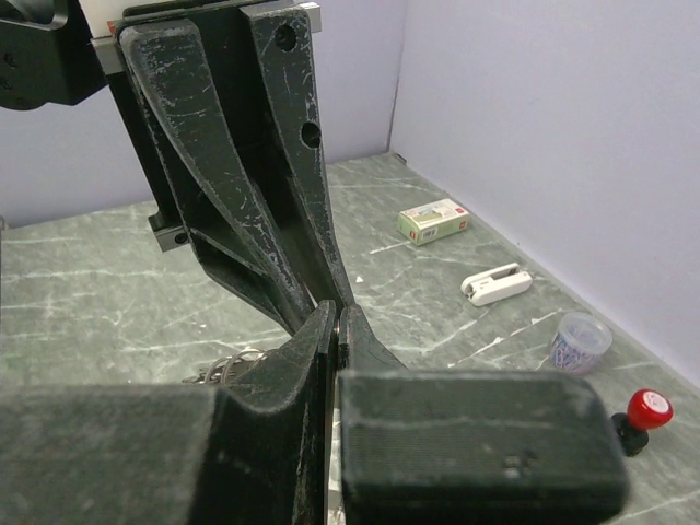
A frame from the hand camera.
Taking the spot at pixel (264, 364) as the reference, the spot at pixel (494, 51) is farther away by 58.0cm.
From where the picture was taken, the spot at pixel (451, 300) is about 61.2cm away.
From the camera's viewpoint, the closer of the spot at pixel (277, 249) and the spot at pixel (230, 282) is the spot at pixel (277, 249).
